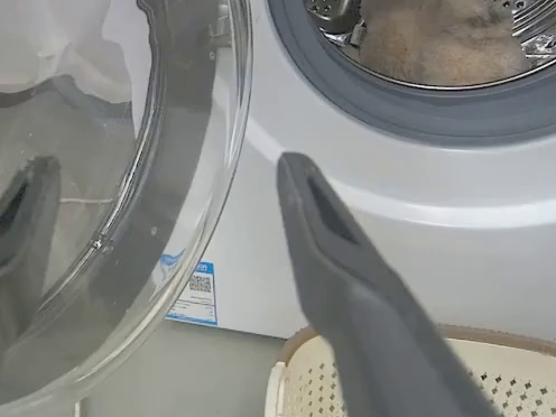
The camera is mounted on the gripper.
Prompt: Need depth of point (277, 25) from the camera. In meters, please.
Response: 0.471 meters.

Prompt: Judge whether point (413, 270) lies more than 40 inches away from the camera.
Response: No.

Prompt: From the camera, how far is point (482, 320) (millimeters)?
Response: 636 millimeters.

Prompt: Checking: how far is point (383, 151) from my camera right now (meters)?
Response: 0.541 meters.

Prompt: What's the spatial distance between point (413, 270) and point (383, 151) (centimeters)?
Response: 13.6 centimeters.

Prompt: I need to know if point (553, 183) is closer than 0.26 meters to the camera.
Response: No.

